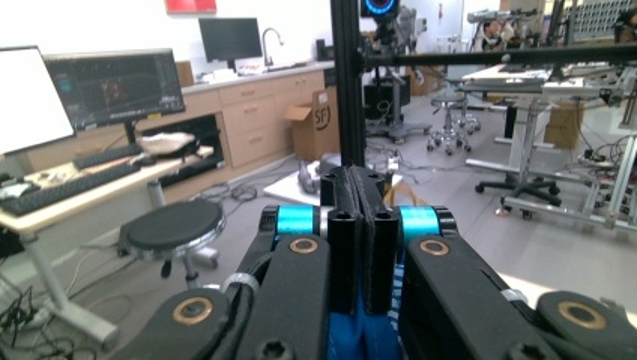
### Estimate how far from the lens the surface at [472, 101] is. No need to be exact. Answer in a sentence.
The distance from the camera to the surface at [472, 101] is 4.5 m.

### what is distance of the surface at [242, 105] to the camera
No need to be exact. Answer in a sentence.
From the viewpoint of this photo, the surface at [242, 105] is 2.9 m away.

### Okay, the surface at [579, 188] versus the surface at [377, 312]: which one's closer to the camera? Answer in a sentence.
Looking at the surface at [579, 188] and the surface at [377, 312], what sits nearer the lens is the surface at [377, 312].

